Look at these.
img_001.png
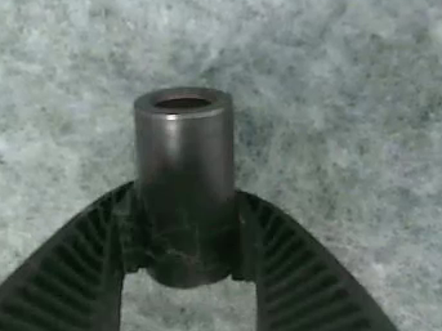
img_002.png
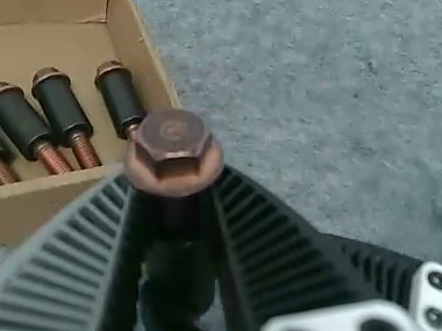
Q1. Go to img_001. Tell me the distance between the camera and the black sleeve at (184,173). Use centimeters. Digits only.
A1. 10.4

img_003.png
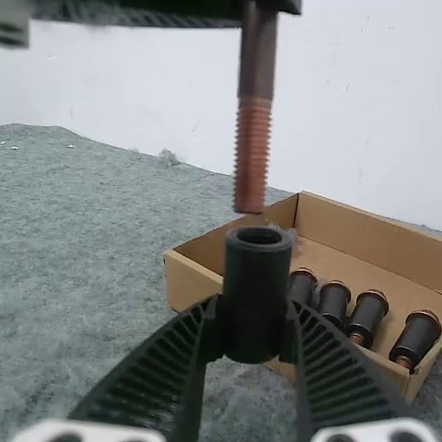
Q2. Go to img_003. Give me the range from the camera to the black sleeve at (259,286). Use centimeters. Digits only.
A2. 11.0

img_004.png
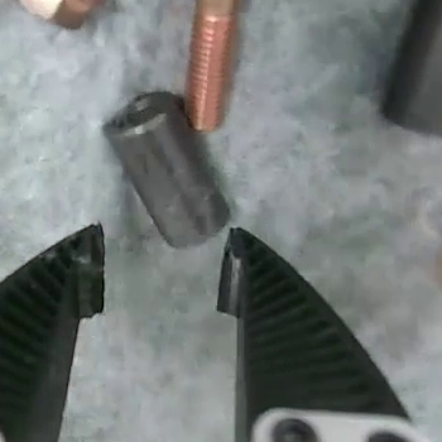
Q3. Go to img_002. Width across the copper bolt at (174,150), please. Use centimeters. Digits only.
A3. 2.0

